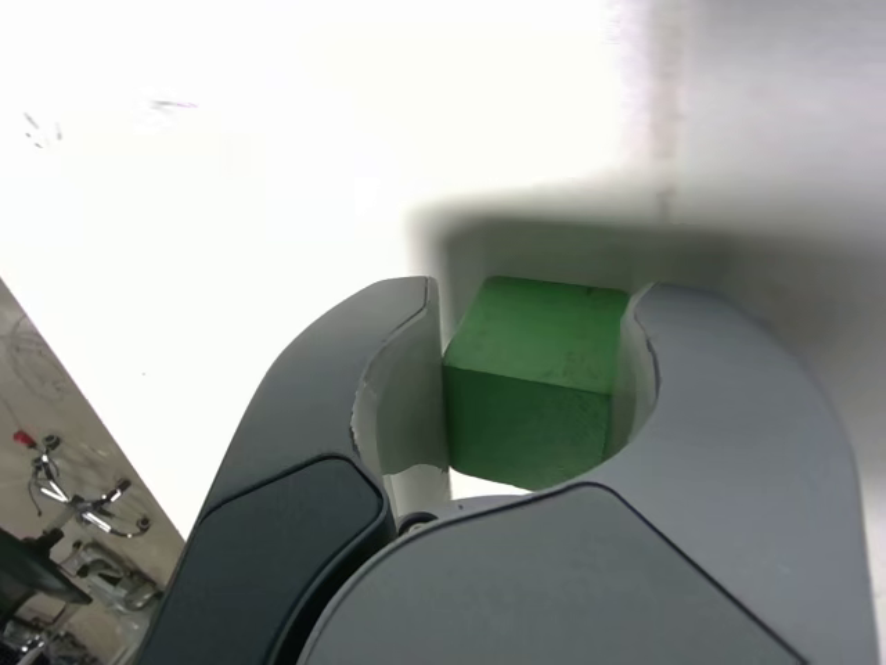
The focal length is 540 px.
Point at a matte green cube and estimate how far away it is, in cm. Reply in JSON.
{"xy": [530, 356], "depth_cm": 11.7}
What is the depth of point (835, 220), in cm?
11.5
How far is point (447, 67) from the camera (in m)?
0.124
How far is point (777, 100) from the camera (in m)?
0.106
